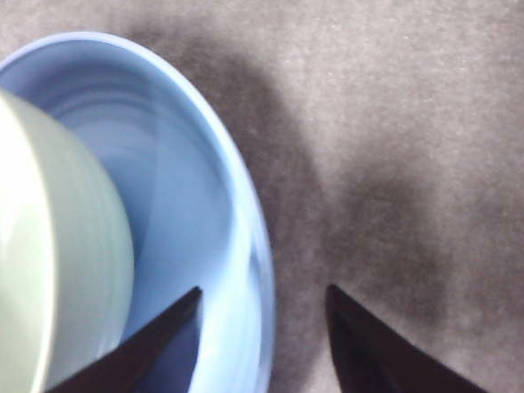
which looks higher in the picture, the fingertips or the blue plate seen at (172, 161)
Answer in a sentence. The blue plate seen at (172, 161) is higher in the picture.
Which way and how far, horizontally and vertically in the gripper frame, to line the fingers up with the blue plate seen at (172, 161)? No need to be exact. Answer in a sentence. To line the gripper up with the blue plate seen at (172, 161) in its own frame, it should move 4 cm to the left and 3 cm up.
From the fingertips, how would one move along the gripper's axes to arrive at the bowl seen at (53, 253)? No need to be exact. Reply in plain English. Looks like 5 cm to the left, 2 cm up and 1 cm back.
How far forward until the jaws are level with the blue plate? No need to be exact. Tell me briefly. Roughly 5 cm ahead of the tips.
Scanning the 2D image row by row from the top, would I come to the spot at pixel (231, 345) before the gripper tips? No.
